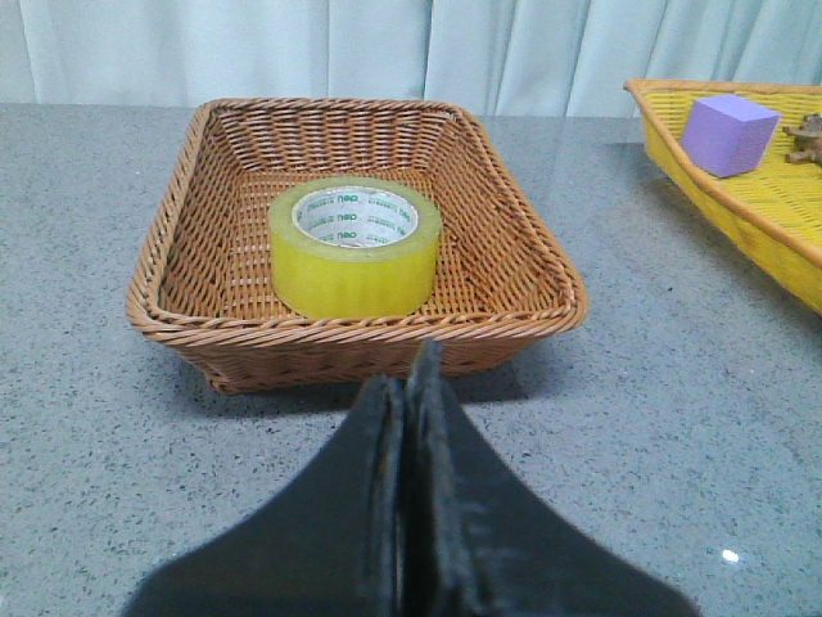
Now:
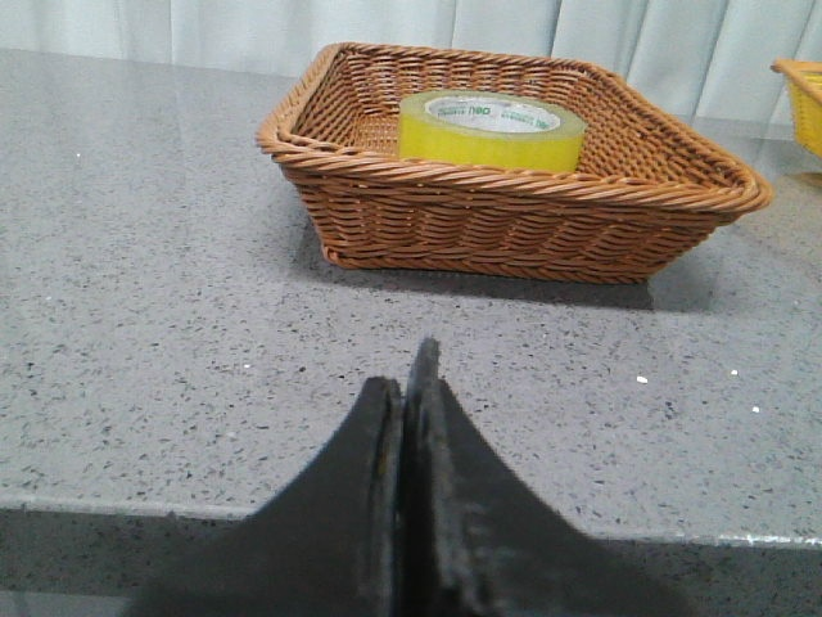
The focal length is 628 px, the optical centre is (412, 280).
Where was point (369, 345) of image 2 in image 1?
[251, 493]
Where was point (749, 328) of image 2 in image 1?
[580, 409]
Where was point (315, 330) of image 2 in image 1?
[201, 484]
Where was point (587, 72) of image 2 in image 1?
[454, 116]
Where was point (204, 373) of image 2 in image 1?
[102, 557]
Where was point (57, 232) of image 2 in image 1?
out of view
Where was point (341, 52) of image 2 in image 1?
[212, 112]
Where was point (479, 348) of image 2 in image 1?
hidden
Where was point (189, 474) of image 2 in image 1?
out of view
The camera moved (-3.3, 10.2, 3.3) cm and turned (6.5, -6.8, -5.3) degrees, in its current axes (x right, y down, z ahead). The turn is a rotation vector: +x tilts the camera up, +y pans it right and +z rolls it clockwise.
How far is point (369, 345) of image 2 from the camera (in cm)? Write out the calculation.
Match in image 1: (251, 493)
Lens distortion: small
Corrected for the turn = (251, 493) rotated by (-6.5, 6.8, 5.3) degrees = (301, 556)
Shift in y = 556 - 345 = 211 px
Pixels from centre = 556 - 280 = 276 px
Depth = (focal length * move down - pixels from centre * move ahead) / shift = (628 * 10.2 - 276 * 3.3) / 211 = (6405.6 - 910.8) / 211 = 5494.8 / 211 = 26.0 cm
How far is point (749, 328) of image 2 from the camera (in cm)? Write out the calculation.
Match in image 1: (580, 409)
Lens distortion: small
Corrected for the turn = (580, 409) rotated by (-6.5, 6.8, 5.3) degrees = (653, 512)
Shift in y = 512 - 328 = 184 px
Pixels from centre = 512 - 280 = 232 px
Depth = (focal length * move down - pixels from centre * move ahead) / shift = (628 * 10.2 - 232 * 3.3) / 184 = (6405.6 - 765.6) / 184 = 5640 / 184 = 30.7 cm
